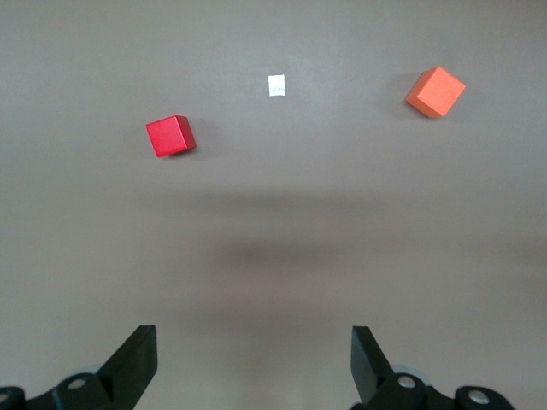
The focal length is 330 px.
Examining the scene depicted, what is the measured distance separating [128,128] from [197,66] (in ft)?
0.484

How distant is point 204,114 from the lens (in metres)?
0.516

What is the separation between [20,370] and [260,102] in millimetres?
679

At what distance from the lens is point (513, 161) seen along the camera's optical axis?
0.521 metres

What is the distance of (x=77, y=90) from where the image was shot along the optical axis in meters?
0.511

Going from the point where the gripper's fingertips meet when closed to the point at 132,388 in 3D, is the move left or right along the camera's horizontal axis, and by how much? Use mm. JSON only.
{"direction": "left", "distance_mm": 45}

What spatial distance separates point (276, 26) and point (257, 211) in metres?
0.283

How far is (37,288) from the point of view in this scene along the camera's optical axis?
0.592 meters

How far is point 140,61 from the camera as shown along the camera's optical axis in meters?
0.499

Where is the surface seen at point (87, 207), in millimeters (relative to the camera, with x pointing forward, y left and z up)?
(555, 318, 3)

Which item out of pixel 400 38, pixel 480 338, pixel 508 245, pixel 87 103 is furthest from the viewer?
pixel 480 338

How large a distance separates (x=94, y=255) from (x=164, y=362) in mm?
240

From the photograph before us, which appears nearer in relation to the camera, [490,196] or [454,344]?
[490,196]

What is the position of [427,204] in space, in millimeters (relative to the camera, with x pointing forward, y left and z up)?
(541, -248, 7)

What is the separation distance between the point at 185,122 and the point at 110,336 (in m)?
0.421

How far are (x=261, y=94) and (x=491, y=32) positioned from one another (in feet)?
1.143

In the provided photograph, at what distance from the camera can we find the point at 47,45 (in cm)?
49.6

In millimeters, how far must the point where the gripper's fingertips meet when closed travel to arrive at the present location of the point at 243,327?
467

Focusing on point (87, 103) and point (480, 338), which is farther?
point (480, 338)

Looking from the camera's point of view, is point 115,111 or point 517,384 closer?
point 115,111

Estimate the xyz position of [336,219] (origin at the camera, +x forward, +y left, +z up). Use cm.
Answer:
(55.0, -10.0, -1.7)

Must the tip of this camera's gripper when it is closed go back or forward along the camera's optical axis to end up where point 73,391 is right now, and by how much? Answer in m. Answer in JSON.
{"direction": "back", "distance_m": 0.065}

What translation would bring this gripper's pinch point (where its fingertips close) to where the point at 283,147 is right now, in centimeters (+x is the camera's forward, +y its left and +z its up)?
(36.0, -2.2, 15.9)

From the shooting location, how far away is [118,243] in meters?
0.569

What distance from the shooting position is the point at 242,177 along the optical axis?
537 mm

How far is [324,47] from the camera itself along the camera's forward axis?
1.604 ft

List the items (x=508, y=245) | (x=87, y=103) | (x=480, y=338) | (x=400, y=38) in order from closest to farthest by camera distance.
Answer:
(x=400, y=38) → (x=87, y=103) → (x=508, y=245) → (x=480, y=338)
